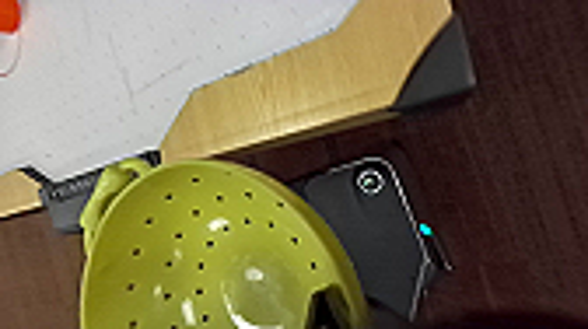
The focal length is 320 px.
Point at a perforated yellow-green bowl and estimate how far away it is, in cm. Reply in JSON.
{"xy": [215, 253], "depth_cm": 16.9}
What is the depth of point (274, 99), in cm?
28.6
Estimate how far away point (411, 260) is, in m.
0.679
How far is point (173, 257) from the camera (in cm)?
16.6
